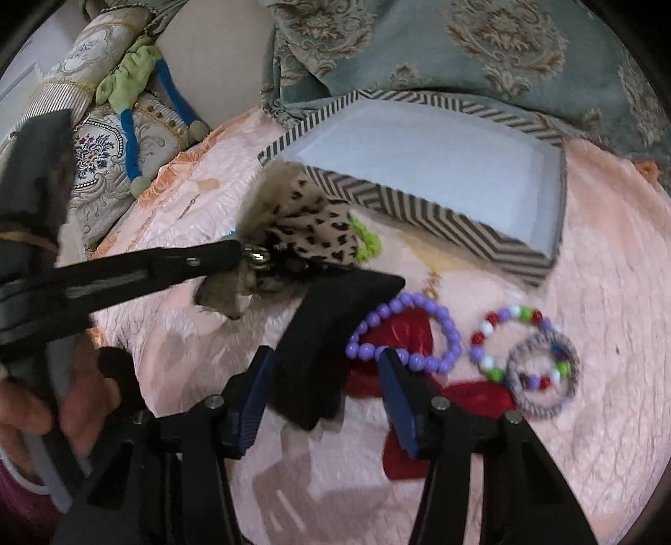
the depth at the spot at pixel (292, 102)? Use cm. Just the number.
40.2

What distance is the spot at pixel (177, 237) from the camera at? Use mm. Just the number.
302

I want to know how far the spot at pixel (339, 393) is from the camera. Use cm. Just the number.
13.6

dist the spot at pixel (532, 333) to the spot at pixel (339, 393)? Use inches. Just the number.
5.2

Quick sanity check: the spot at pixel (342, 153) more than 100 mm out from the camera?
yes

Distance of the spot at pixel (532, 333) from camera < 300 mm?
yes

